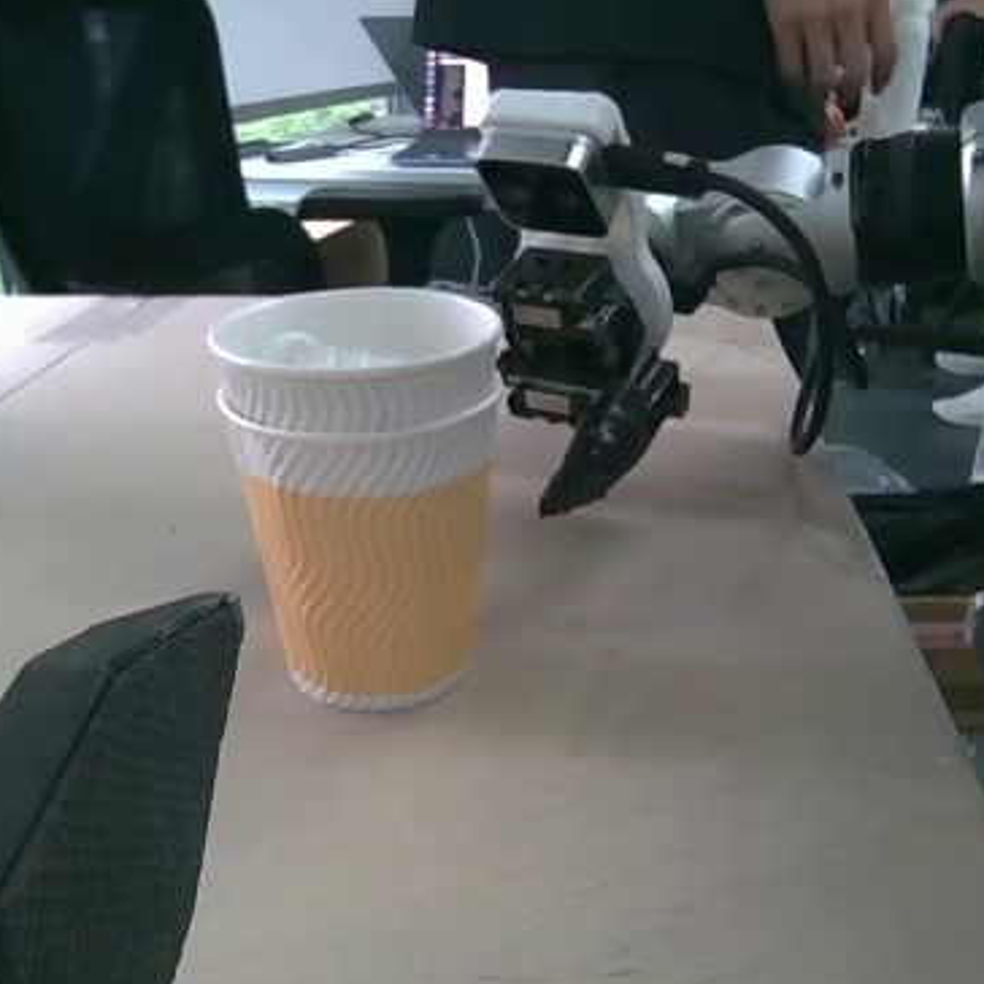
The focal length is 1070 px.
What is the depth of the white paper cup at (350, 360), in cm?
26.0
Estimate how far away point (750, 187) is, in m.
0.371
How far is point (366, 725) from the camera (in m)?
0.280
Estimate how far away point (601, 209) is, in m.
0.356
